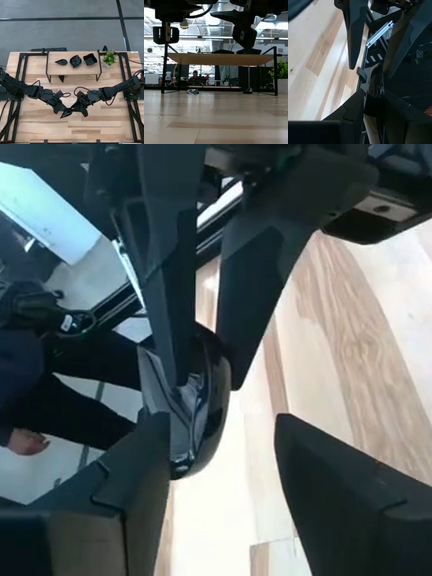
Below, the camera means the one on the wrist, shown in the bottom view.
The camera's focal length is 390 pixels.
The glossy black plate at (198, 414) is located 0.5 in from the end effector's fingertips.
